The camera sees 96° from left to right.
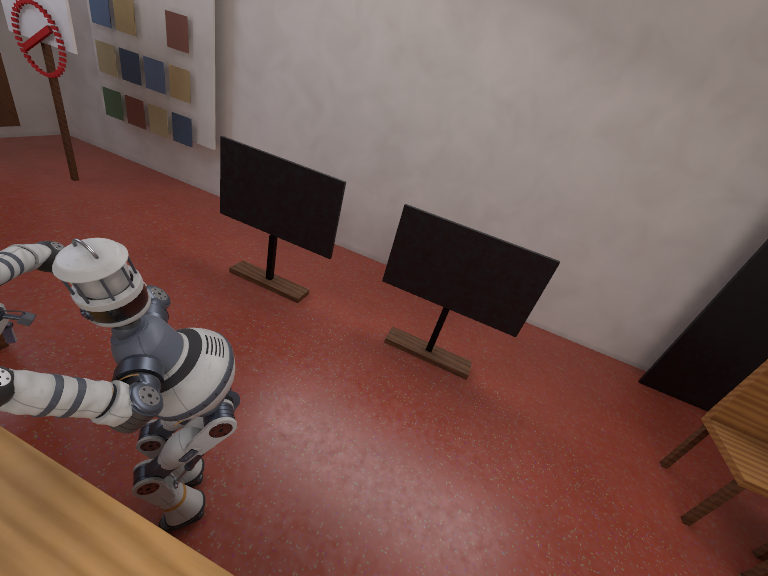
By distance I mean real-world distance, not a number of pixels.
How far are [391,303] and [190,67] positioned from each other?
3137 mm

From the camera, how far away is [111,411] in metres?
0.804

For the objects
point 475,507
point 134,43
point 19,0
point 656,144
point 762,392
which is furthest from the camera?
point 134,43

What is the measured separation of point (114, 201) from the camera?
11.768 feet

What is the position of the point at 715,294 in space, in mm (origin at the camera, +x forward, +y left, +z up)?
(2933, -2790, -55)

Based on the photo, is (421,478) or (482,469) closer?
(421,478)

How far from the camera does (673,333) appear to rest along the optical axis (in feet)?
10.425

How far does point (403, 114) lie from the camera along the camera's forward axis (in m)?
3.177

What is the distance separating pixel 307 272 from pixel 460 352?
1.611 meters

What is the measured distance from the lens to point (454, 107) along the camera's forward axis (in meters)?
3.011

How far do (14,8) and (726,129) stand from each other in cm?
578.0

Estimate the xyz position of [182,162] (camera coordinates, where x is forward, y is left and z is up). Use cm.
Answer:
(429.0, 248.1, 154.5)

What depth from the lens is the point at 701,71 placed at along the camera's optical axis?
2397 mm

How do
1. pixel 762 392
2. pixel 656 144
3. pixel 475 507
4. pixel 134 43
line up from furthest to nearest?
pixel 134 43, pixel 656 144, pixel 762 392, pixel 475 507

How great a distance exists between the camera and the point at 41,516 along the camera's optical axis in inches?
31.19

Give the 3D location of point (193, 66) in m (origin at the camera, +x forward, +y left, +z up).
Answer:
(3.513, 1.920, 2.233)

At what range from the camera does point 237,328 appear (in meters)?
2.524

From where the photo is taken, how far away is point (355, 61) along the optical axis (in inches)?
123.09

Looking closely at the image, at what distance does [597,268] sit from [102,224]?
4.534 m

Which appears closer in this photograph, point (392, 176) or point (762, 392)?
point (762, 392)

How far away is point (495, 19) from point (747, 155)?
2077mm

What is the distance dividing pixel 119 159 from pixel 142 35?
162.1cm
